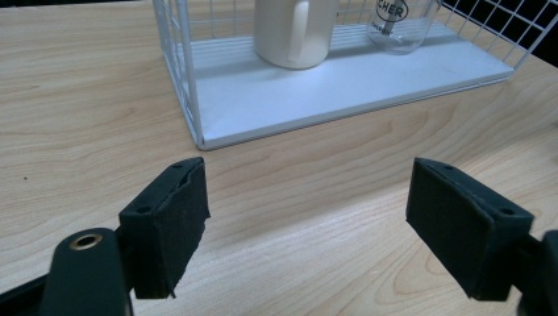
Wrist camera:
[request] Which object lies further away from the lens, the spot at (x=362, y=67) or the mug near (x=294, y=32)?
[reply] spot at (x=362, y=67)
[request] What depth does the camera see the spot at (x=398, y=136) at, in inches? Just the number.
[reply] 10.8
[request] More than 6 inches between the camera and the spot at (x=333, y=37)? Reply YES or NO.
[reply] YES
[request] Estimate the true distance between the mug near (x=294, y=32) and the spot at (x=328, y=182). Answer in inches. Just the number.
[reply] 5.1
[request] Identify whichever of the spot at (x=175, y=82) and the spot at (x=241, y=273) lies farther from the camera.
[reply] spot at (x=175, y=82)
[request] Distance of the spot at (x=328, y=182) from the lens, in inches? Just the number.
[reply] 9.0
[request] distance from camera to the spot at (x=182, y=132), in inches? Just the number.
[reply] 9.7
